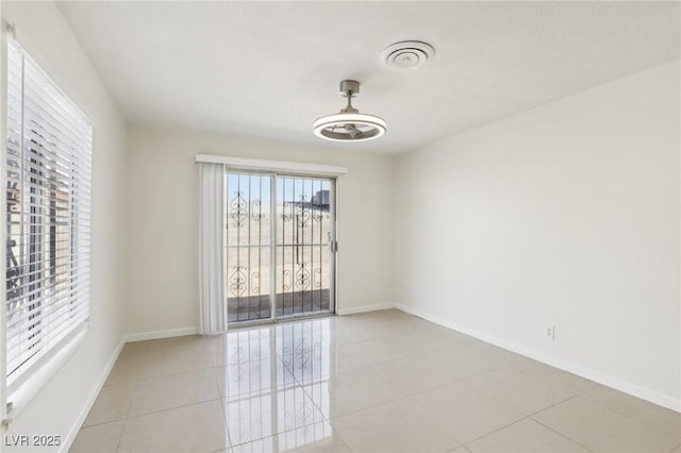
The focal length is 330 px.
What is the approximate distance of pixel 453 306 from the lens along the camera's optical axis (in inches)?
168

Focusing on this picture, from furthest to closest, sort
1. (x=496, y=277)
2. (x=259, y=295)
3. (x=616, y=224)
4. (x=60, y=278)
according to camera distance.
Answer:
1. (x=259, y=295)
2. (x=496, y=277)
3. (x=616, y=224)
4. (x=60, y=278)

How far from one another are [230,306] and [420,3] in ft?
12.9

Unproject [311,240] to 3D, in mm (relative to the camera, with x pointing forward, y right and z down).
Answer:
(4867, -427, 210)

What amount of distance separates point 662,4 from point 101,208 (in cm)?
391

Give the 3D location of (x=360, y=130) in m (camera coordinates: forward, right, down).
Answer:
(2.96, 0.17, -0.85)

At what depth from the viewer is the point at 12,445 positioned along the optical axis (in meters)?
1.33

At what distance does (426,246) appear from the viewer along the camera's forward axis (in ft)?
15.5

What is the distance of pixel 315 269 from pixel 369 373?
7.01 feet

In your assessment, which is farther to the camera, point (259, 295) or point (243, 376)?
point (259, 295)

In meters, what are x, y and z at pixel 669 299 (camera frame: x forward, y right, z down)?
(2.42, 2.39, 0.53)

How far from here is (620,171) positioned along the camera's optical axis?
2.66 metres

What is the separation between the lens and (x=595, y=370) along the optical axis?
9.28ft

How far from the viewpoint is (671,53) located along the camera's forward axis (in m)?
2.26

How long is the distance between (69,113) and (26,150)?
606 mm

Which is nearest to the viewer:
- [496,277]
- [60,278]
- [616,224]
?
[60,278]

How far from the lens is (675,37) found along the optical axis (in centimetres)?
207

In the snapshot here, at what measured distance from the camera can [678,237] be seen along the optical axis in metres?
2.37

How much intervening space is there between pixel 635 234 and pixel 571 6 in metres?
1.80

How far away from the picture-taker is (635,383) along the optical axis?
258cm

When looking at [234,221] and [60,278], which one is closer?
[60,278]

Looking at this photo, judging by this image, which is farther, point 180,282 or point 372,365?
point 180,282

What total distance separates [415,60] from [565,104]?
1.68 m
